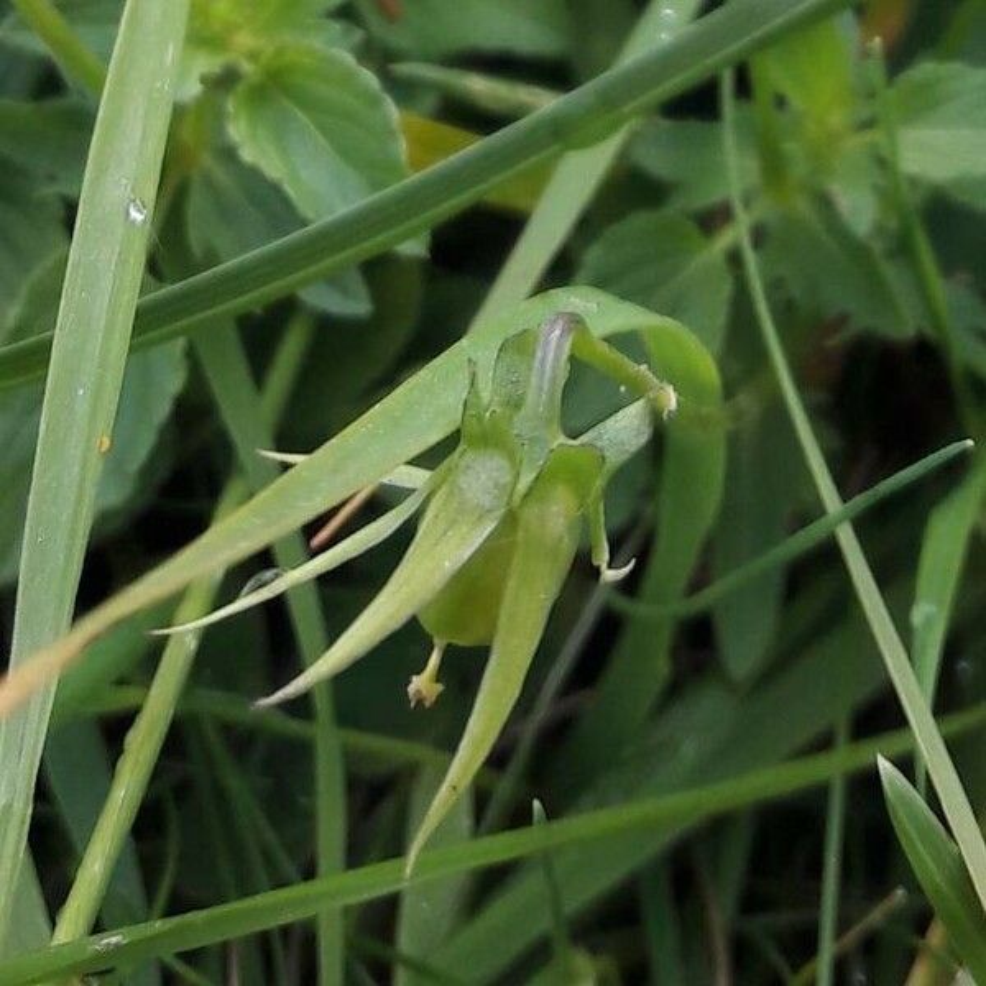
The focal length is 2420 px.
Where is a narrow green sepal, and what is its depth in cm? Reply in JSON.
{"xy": [521, 612], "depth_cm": 7.1}
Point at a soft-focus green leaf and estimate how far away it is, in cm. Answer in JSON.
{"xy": [750, 539], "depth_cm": 10.4}
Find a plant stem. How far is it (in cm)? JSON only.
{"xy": [156, 702], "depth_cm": 8.6}
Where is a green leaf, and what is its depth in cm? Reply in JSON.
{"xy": [434, 896], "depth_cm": 9.7}
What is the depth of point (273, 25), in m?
0.09
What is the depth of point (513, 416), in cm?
7.1
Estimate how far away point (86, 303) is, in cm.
7.6
